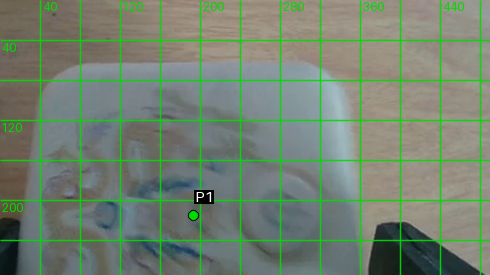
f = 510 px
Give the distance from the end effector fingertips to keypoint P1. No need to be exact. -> Approx. 0.02 m
